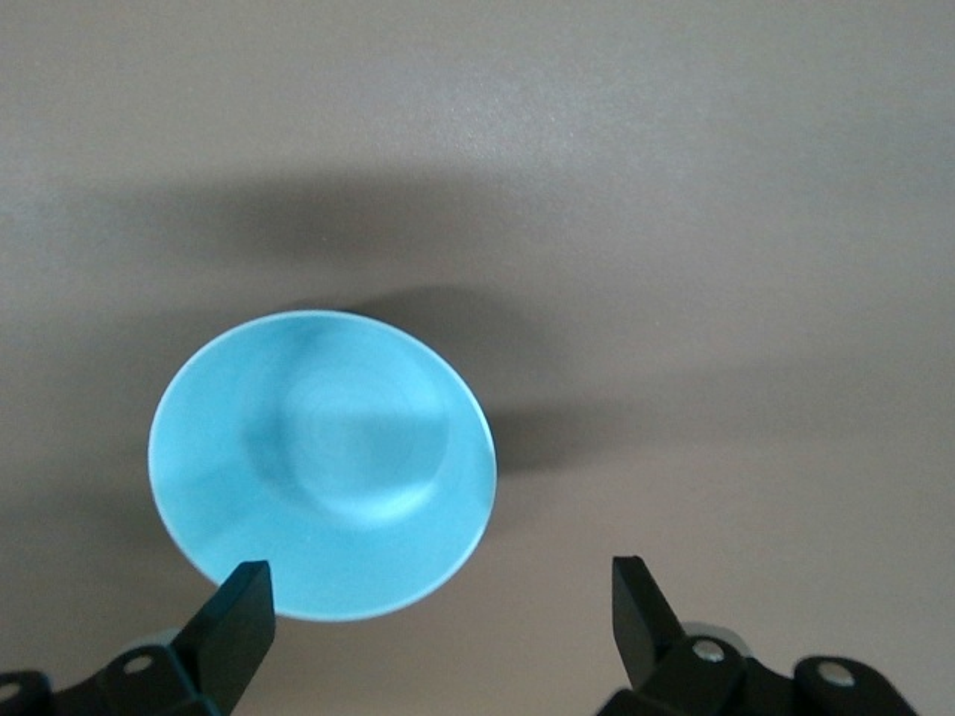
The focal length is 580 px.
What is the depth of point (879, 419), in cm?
25.3
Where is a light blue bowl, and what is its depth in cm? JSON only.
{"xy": [320, 446], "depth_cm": 24.5}
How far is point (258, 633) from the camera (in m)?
0.139
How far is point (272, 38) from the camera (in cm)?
20.2
